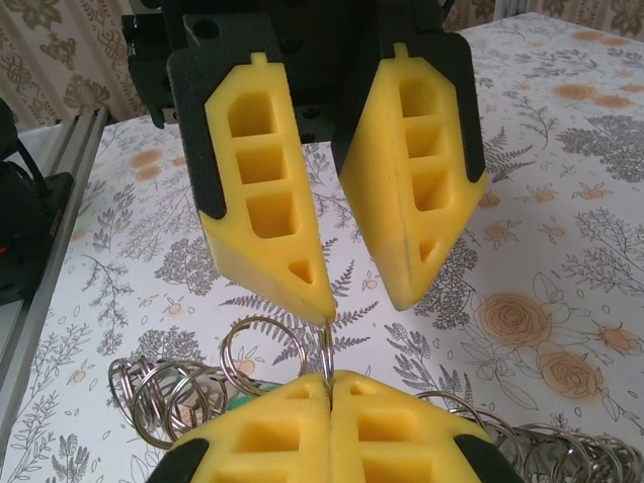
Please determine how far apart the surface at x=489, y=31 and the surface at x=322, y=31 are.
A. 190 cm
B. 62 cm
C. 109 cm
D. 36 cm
B.
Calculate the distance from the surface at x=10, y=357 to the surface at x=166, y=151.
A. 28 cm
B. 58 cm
A.
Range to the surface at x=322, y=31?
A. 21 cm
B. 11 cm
B.
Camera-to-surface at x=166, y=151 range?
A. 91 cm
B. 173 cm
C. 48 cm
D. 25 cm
C.
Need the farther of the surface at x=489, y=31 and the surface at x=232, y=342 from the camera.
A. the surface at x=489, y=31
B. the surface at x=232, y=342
A.
